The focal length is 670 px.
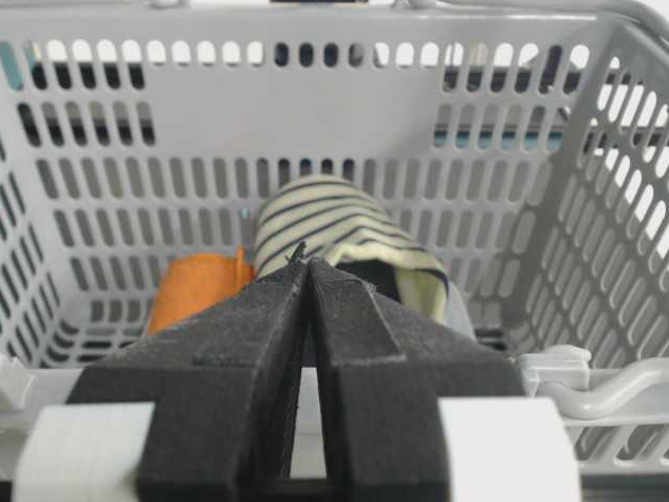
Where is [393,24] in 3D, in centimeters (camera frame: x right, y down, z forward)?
(3.6, -13.6, 40.5)

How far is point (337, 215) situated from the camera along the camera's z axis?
441 millimetres

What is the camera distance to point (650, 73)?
37.6 cm

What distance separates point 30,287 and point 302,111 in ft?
0.793

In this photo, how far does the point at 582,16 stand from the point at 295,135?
0.196 metres

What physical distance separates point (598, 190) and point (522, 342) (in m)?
0.158

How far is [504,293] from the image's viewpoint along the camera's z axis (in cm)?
57.6

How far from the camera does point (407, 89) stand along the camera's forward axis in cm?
44.4

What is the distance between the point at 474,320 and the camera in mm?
579

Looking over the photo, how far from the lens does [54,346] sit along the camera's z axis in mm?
528

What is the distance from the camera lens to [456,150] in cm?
47.9

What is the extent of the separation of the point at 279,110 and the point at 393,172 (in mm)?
99

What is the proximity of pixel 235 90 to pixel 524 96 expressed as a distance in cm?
19.3

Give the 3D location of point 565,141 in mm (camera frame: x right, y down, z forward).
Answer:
(167, -79, 486)

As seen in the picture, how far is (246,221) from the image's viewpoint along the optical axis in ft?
1.685

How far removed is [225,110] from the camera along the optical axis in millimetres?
445

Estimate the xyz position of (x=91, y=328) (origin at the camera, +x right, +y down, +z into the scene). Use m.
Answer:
(-0.201, 0.064, 0.553)

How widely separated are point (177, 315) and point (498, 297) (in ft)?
0.949
